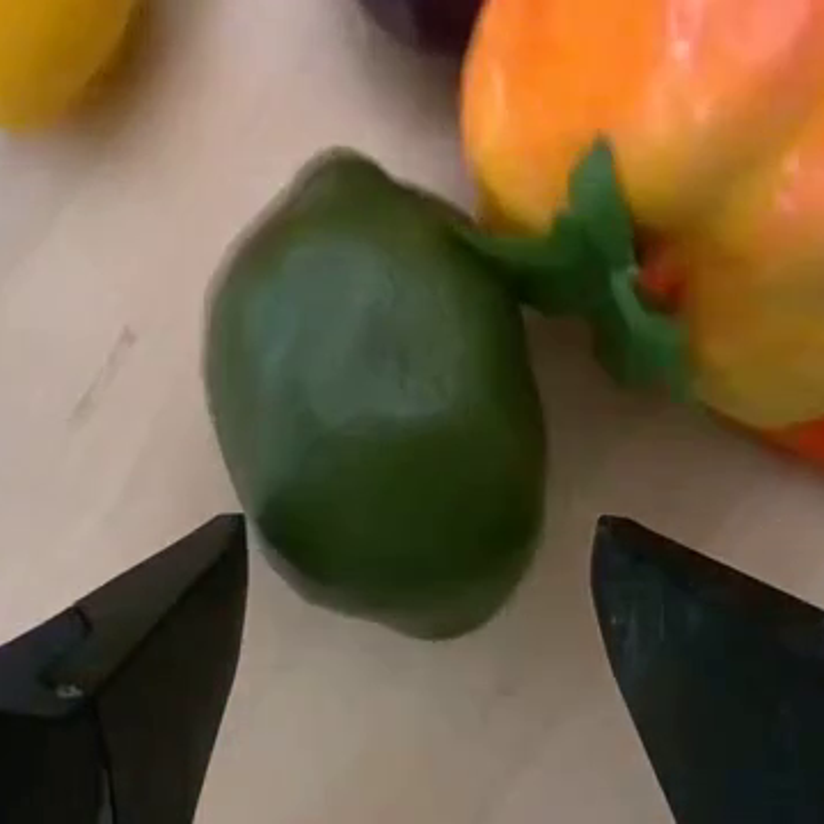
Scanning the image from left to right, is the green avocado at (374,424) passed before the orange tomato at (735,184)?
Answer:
Yes.
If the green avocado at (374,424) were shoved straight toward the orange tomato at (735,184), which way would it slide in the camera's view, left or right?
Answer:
Right.
